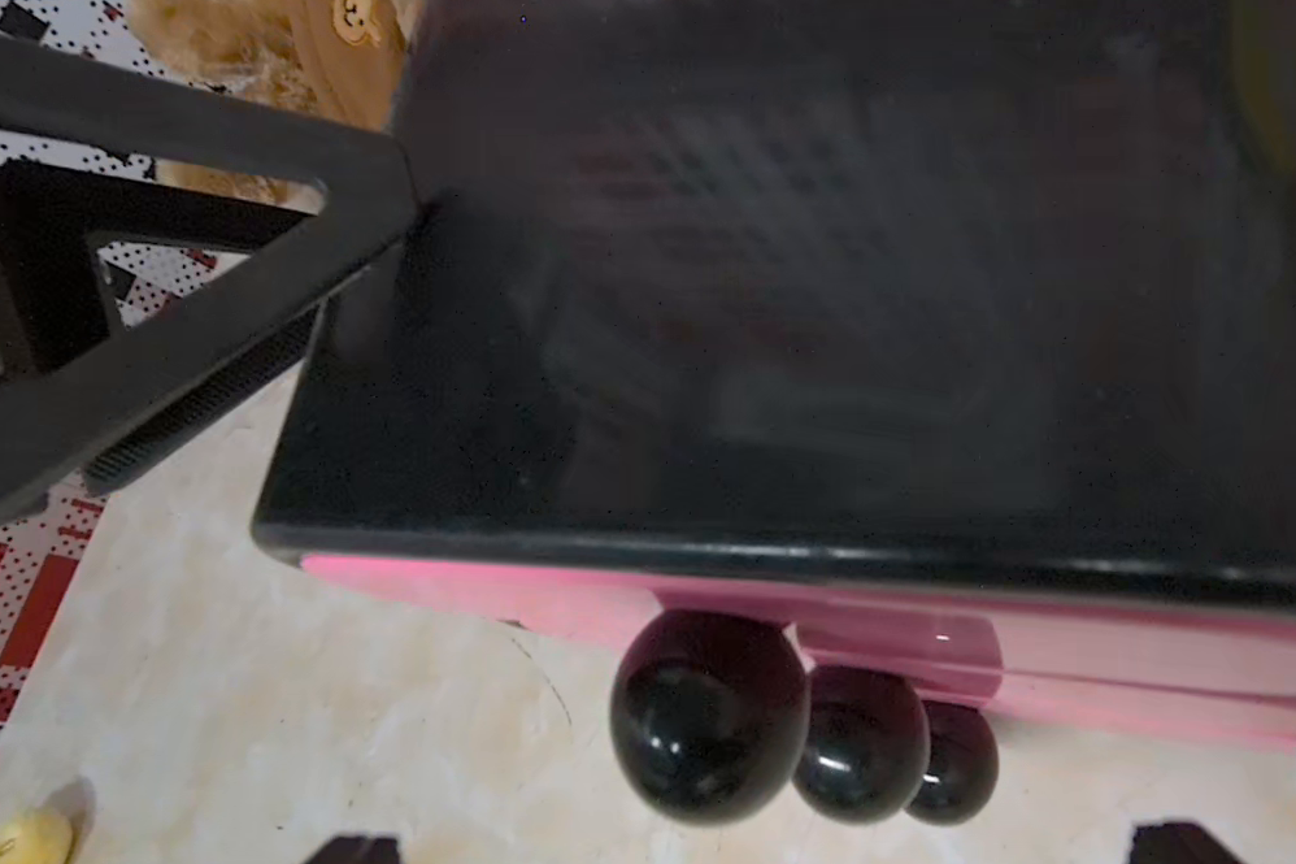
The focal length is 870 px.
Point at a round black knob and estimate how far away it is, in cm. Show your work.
Position in the image: (713, 677)
Edges: (612, 707), (805, 731)
Size in the image = √((805 − 612)² + (731 − 707)²) = 194 px
Real size ≈ 2.8 cm
Depth = focal length × real size / size in the image = 870 × 2.8 / 194 = 12.6 cm
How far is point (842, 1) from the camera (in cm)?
13.3
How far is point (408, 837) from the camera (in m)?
0.352
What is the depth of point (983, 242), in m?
0.107
